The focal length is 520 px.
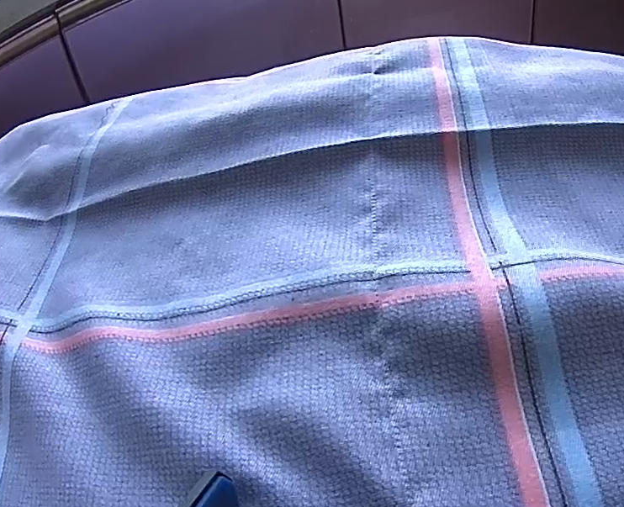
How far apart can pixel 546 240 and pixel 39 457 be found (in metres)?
0.17

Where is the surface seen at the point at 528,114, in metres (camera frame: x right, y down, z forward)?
(0.079, -0.055, 0.180)

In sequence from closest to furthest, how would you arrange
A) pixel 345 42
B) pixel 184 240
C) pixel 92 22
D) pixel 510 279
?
pixel 510 279, pixel 184 240, pixel 92 22, pixel 345 42

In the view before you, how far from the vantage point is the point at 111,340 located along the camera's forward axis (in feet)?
0.50

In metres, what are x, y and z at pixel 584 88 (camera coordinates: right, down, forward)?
(0.107, -0.073, 0.185)

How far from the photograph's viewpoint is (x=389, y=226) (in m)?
0.16

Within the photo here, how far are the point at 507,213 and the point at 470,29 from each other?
672mm

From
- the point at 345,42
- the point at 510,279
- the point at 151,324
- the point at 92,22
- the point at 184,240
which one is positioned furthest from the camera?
the point at 345,42

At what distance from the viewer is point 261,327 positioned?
0.471 feet

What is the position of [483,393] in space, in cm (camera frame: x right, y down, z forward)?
(4.0, 3.3, 11.4)

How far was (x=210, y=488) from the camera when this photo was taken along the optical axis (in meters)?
0.10

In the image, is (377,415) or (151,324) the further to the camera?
(151,324)

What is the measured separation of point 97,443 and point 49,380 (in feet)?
0.11

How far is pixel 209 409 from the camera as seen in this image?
130mm

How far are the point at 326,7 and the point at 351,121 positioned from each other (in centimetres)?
50.4

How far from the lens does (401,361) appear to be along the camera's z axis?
125 millimetres

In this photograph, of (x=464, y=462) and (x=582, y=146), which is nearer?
(x=464, y=462)

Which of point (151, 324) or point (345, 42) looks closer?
point (151, 324)

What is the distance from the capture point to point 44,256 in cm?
19.6

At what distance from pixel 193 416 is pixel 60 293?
0.277 ft

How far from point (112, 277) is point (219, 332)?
0.185ft

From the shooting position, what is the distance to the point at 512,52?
0.707 ft

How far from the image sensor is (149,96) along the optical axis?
0.26 metres
